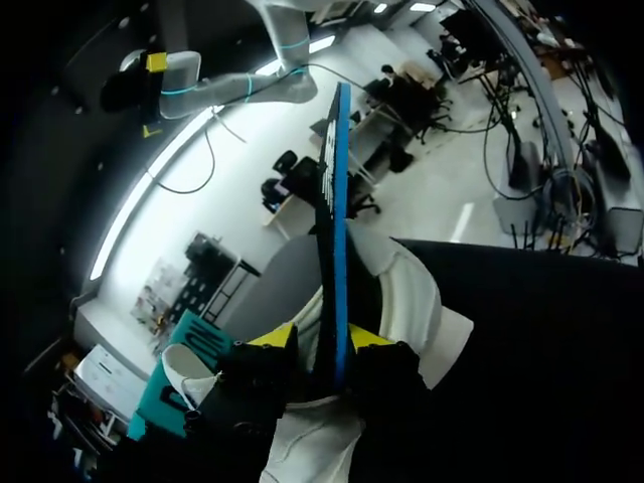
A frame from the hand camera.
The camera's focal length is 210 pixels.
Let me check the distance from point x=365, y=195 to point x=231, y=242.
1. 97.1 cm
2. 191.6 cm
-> 2
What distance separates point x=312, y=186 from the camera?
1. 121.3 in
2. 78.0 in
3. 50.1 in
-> 2
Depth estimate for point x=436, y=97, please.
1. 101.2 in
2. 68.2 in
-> 1
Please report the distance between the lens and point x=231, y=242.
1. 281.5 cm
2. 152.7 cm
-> 1
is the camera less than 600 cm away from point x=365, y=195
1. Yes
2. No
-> 1
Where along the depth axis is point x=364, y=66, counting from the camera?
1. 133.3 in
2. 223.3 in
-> 1
